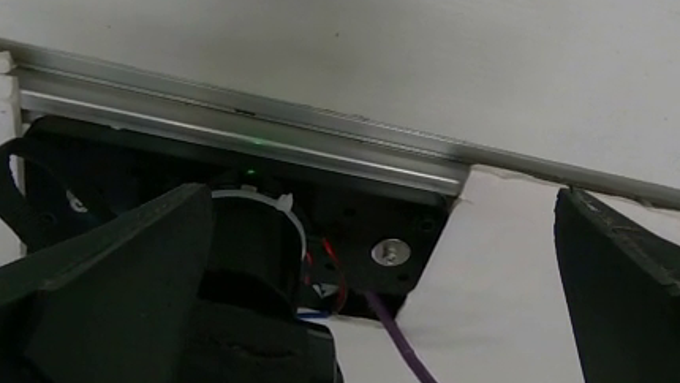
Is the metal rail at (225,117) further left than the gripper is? Yep.
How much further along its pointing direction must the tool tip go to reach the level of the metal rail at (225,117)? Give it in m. About 0.102 metres along the axis.
